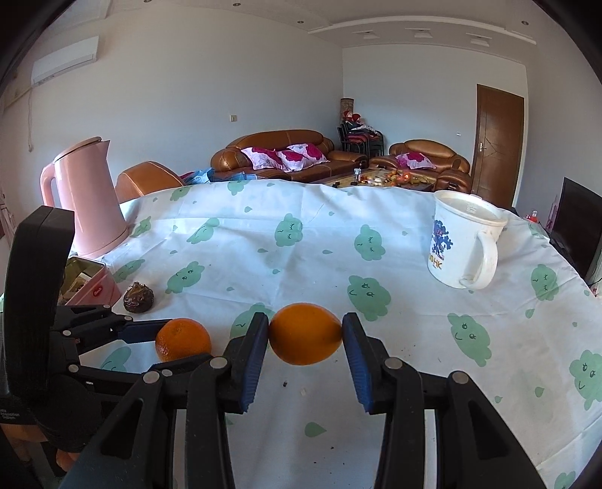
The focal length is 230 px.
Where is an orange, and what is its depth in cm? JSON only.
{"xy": [306, 334], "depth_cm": 11.1}
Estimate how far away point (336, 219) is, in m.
0.342
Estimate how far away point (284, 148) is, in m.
2.800
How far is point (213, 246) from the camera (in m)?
0.327
